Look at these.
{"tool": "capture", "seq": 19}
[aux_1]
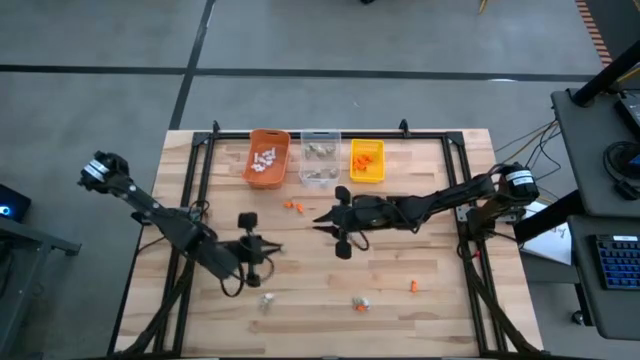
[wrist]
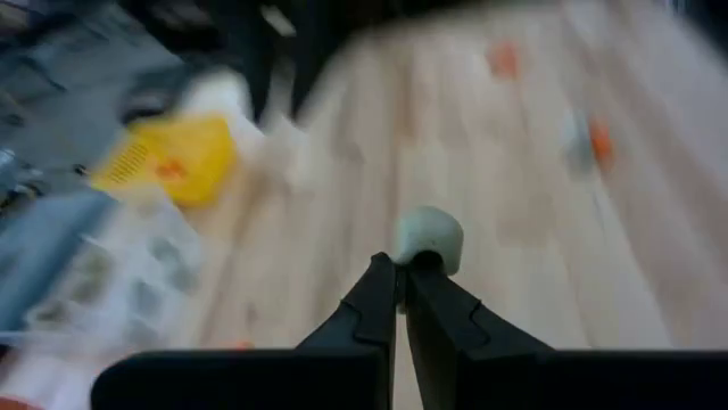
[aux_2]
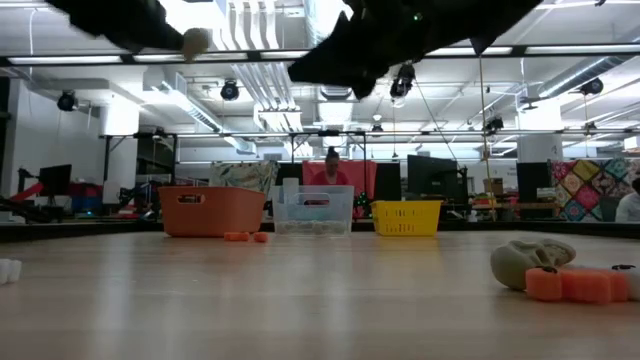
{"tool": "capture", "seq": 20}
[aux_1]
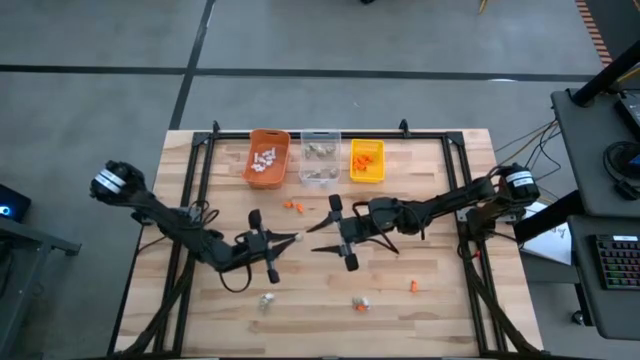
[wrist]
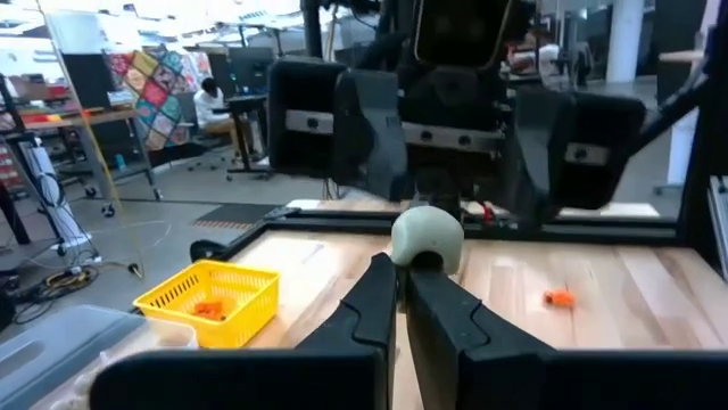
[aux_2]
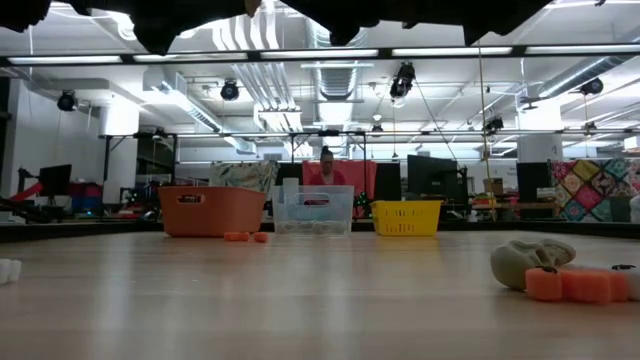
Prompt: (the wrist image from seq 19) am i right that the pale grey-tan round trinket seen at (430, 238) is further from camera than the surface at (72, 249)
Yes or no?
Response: No.

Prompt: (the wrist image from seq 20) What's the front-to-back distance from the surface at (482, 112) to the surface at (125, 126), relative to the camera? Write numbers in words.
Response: Four hundred twenty-three centimetres.

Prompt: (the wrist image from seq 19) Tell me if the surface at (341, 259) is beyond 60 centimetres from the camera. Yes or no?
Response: No.

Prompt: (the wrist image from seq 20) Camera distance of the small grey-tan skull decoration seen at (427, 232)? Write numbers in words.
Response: Ten centimetres.

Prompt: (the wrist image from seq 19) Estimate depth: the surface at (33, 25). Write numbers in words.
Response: Four hundred twenty-five centimetres.

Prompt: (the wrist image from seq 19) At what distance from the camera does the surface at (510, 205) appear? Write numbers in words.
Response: Thirty-two centimetres.

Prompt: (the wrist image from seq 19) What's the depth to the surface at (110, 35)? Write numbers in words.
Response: Four hundred forty-three centimetres.

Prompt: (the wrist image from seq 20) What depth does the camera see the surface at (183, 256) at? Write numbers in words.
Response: Two hundred seventy-eight centimetres.

